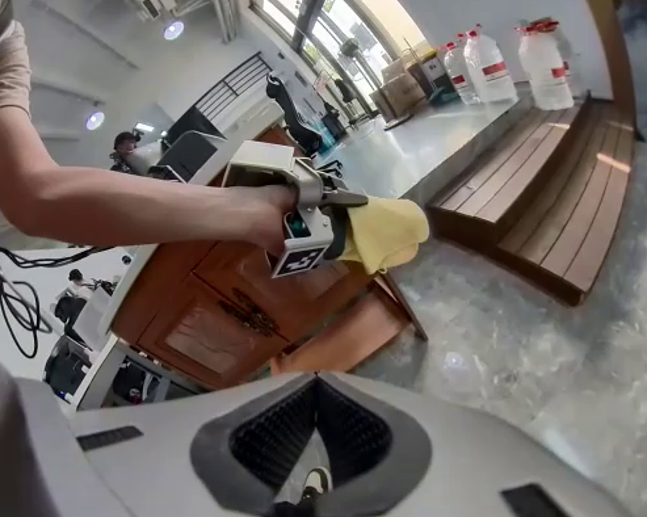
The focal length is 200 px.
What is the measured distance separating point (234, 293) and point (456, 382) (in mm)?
669

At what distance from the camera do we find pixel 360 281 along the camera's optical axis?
0.439 metres

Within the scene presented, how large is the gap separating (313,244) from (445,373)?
0.633m

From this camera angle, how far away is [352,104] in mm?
3938

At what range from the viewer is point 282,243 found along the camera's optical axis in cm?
19.9

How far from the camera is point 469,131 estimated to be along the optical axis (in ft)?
2.822

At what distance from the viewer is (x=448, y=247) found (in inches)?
33.14

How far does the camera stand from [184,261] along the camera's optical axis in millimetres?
320

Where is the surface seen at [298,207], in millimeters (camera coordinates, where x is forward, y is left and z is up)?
(208, 26, 54)

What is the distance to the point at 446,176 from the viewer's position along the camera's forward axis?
828 millimetres

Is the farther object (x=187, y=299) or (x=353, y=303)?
(x=353, y=303)

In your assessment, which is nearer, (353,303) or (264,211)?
(264,211)

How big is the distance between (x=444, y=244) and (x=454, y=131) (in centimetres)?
74.7

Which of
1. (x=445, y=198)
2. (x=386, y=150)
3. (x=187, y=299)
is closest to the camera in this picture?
(x=187, y=299)

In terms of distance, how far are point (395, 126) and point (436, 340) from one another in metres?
2.337

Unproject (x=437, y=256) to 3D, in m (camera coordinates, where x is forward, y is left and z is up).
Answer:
(0.850, -0.530, 0.016)

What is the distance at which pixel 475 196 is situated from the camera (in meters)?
0.664

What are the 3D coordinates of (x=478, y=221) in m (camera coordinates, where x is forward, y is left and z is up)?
(0.597, -0.545, 0.141)

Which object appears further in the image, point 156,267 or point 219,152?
point 156,267

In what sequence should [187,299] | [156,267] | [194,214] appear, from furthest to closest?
[187,299] → [156,267] → [194,214]

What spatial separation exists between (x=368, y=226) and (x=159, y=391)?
118.0 centimetres

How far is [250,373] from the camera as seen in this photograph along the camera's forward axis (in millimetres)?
474

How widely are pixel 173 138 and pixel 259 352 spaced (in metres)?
1.711
